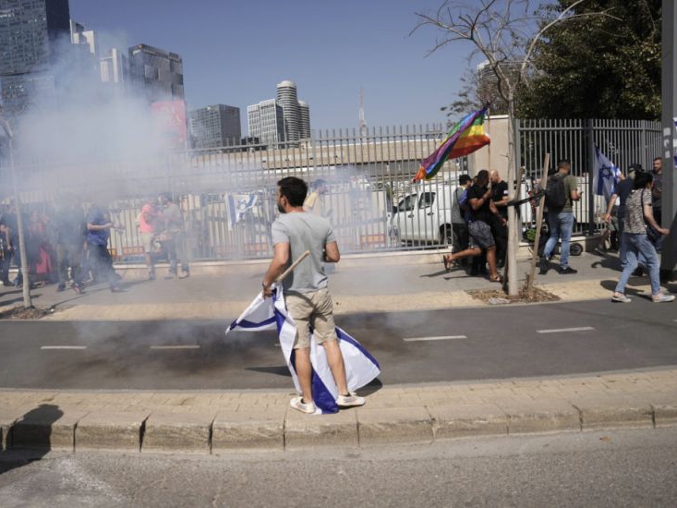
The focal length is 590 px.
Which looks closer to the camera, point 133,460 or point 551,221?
point 133,460

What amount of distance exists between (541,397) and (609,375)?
90 centimetres

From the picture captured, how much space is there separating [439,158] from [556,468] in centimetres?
584

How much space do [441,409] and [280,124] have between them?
8.34 meters

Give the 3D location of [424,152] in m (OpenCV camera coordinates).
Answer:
(1.64, -1.93, 11.34)

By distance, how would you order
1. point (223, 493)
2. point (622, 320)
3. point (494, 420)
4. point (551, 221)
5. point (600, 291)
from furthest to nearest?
1. point (551, 221)
2. point (600, 291)
3. point (622, 320)
4. point (494, 420)
5. point (223, 493)

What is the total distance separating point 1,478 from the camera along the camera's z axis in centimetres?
374

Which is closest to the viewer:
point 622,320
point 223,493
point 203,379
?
point 223,493

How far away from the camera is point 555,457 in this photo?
12.3 ft

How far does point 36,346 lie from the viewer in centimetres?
690

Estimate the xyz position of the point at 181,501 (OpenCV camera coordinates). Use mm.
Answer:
(-892, 1403, 3356)

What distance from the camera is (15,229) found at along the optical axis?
40.4ft

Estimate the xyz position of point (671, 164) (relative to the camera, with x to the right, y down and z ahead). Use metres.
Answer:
(4.88, -1.31, 8.75)

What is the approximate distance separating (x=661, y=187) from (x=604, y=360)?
5.44 metres

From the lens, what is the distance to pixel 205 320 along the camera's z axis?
7892 millimetres

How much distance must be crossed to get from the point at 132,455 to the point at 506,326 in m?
4.45

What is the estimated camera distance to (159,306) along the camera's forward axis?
8803mm

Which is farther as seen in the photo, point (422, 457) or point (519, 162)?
point (519, 162)

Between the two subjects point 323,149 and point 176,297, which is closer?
point 176,297

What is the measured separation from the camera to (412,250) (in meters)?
11.7

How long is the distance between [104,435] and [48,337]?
3740 millimetres

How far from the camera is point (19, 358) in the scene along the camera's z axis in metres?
6.41

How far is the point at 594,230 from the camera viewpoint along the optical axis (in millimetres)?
12152
